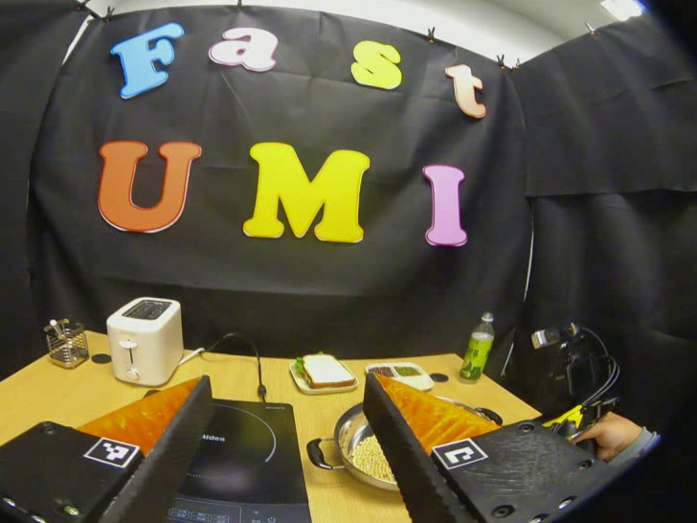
I need to know which of the white toaster at (145, 340) and the point at (366, 20) is farther from the camera. Answer in a sentence.
Between the white toaster at (145, 340) and the point at (366, 20), the more distant from the lens is the point at (366, 20).
What's the range from the camera to the point at (256, 343)? Answer in a sentence.
From where the picture was taken, the point at (256, 343) is about 31.6 inches away.
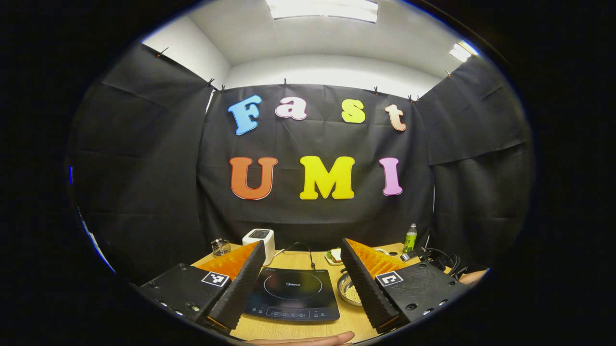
I need to know which of the point at (196, 229) and the point at (351, 102) is farther from the camera. Answer in a sentence.
Between the point at (196, 229) and the point at (351, 102), the more distant from the lens is the point at (351, 102).
What's the range from the camera to the point at (174, 166)? Answer in a sentence.
From where the picture was taken, the point at (174, 166) is about 26.0 inches away.
